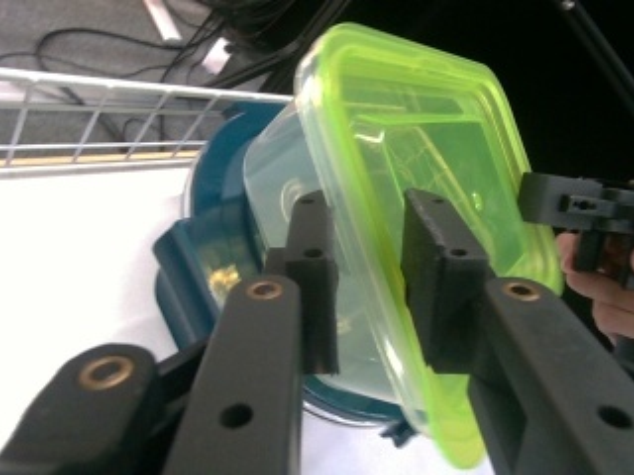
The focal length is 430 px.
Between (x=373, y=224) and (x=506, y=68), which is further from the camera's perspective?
(x=506, y=68)

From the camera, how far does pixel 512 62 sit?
3.743 ft

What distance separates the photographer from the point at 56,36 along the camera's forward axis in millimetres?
1240

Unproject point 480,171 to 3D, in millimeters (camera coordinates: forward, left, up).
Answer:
(199, -77, 31)

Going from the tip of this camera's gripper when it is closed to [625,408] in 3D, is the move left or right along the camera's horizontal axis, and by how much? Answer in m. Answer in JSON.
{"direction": "right", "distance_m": 0.025}

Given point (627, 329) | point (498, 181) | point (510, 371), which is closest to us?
point (510, 371)

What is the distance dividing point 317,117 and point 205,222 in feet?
0.18

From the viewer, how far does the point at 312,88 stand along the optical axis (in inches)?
4.63

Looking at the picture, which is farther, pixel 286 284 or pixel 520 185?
pixel 520 185

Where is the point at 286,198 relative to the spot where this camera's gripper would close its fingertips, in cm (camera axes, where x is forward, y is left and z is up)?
(4.5, 2.1, 0.9)

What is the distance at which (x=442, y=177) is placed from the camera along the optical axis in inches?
7.71

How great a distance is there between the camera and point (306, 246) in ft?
0.28

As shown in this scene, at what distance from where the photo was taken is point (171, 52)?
1.51 m

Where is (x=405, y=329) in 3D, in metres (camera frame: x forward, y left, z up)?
(0.105, -0.022, -0.023)

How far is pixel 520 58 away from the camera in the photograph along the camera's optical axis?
1.13m

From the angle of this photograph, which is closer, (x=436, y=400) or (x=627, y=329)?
(x=436, y=400)

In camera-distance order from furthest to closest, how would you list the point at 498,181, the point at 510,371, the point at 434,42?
the point at 434,42, the point at 498,181, the point at 510,371

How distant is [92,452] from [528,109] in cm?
130.7

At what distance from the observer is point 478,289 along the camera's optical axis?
0.258 ft

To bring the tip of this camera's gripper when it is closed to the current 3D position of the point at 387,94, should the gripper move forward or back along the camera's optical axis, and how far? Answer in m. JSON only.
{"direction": "forward", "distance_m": 0.075}

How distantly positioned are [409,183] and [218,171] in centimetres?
8.3

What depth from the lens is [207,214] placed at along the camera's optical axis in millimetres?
148

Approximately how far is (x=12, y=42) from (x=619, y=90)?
5.051 feet

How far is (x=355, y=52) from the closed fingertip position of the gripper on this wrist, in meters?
0.07

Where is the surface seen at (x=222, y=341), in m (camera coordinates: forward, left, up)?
(0.063, 0.013, -0.015)

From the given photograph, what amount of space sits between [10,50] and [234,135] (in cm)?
129.0

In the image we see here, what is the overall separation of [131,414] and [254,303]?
0.03m
